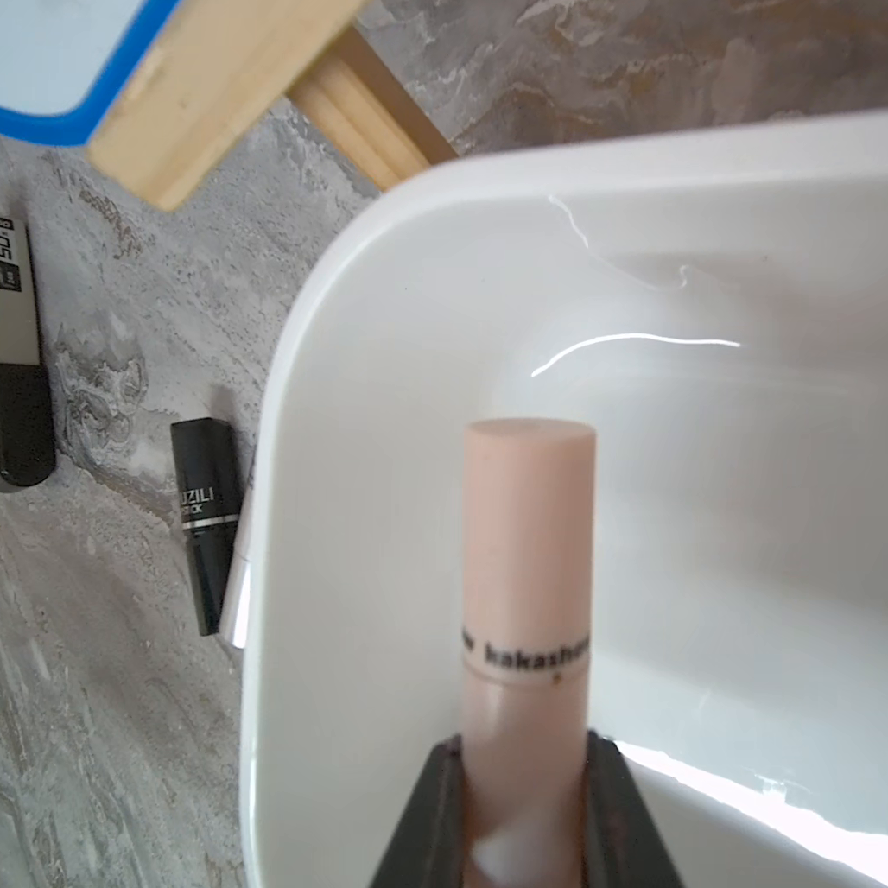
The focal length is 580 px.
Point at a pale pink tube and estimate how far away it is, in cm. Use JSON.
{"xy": [523, 718], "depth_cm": 7.4}
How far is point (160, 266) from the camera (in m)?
0.264
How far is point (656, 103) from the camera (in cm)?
13.4
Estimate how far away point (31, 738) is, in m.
0.380
